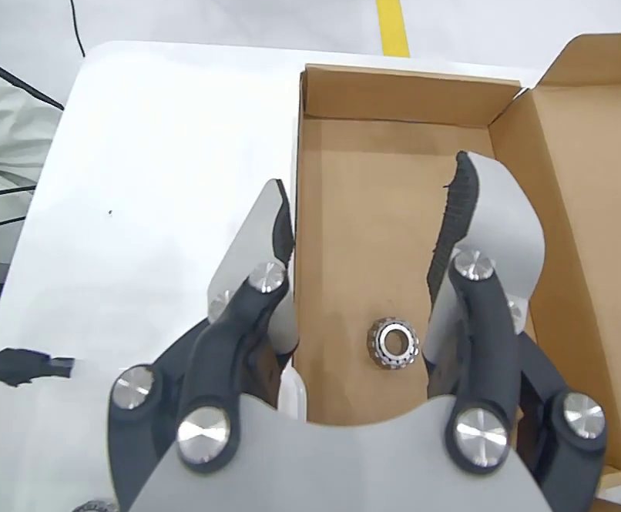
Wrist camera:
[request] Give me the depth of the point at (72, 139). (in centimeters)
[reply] 34.8 cm.
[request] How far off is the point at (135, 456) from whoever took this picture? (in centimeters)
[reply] It's about 7.4 cm away.
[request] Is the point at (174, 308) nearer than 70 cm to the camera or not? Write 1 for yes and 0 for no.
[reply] 1
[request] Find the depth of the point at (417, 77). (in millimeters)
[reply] Somewhere near 295 mm.
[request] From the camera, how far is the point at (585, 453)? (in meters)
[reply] I'd say 0.064 m.
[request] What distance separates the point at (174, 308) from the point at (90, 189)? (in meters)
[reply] They're about 0.132 m apart.
